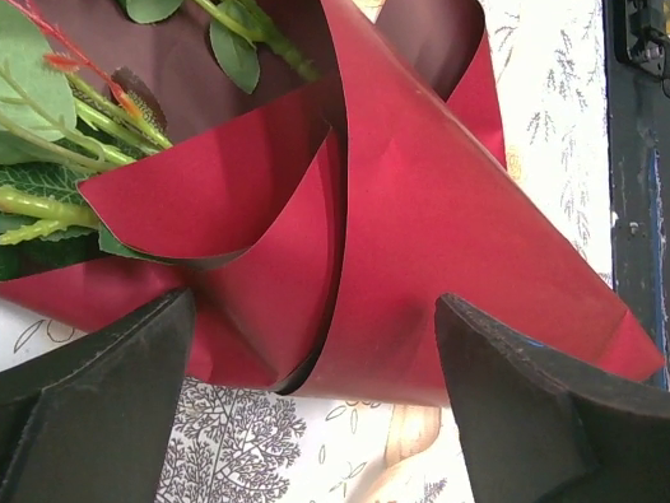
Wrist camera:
Input: Find the distance between the spot at pixel [516, 107] and the camera. (Unit: cm) Number only.
Output: 30.2
Input: What's the z-distance of the spot at pixel [231, 334] from the camera in cm? Number only.
Output: 14.2
Input: Report the depth value at the spot at pixel [35, 494]. (Unit: cm) Number only.
Output: 6.7
Input: Quick check: how far is the spot at pixel [213, 190] from the spot at pixel [396, 306] in cm? Number only.
Output: 6.7
Input: For the log: distance between the spot at pixel [35, 494] and the spot at pixel [255, 405] in cm? Number only.
Output: 12.6
Input: Of the two, the spot at pixel [255, 405] and the spot at pixel [396, 306], which is closest to the camera?
Output: spot at pixel [396, 306]
Input: If you measured straight from the spot at pixel [535, 163] to the spot at pixel [231, 334] with a ruler, what would you get in cm? Number only.
Output: 24.0
